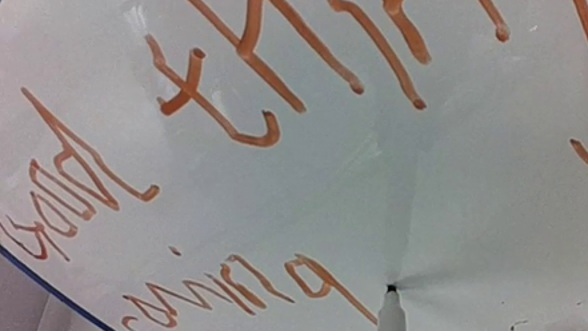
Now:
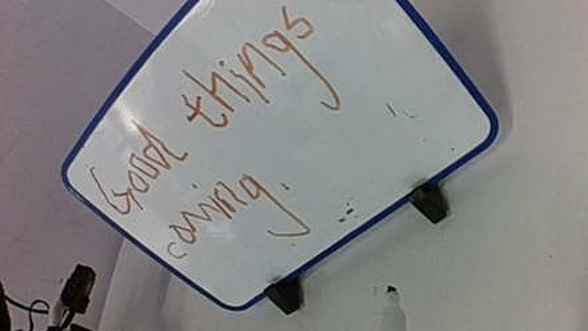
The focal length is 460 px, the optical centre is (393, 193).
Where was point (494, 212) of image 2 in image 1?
out of view
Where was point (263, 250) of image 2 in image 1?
out of view
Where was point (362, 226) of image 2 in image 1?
out of view
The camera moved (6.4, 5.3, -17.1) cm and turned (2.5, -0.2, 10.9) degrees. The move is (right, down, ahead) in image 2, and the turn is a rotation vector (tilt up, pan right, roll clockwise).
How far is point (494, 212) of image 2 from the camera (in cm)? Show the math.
Match in image 1: out of view, so can't triangulate
Estimated depth ≈ 32.0 cm
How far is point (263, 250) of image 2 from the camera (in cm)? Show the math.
Match in image 1: out of view, so can't triangulate
Estimated depth ≈ 36.9 cm
